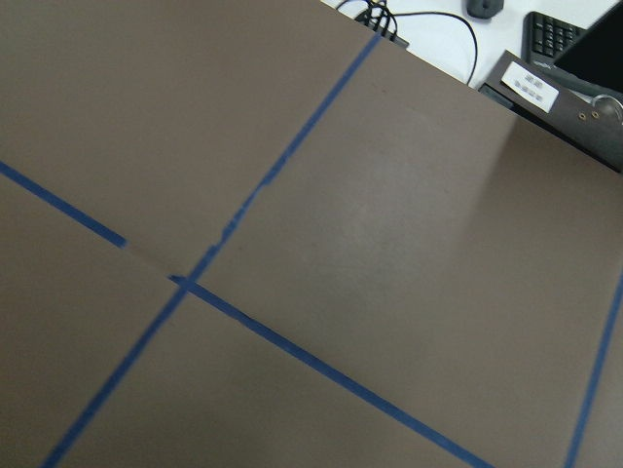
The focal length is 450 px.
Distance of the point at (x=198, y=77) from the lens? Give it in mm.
Close to 511mm.
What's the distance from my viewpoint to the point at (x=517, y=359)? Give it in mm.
Looks like 459mm.
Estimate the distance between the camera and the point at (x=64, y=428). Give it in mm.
Roughly 368mm from the viewpoint.
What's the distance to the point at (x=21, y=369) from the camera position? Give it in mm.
It's roughly 377mm from the lens.
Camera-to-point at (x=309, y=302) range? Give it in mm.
The depth is 441mm.
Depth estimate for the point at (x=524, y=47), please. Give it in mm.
Roughly 761mm.
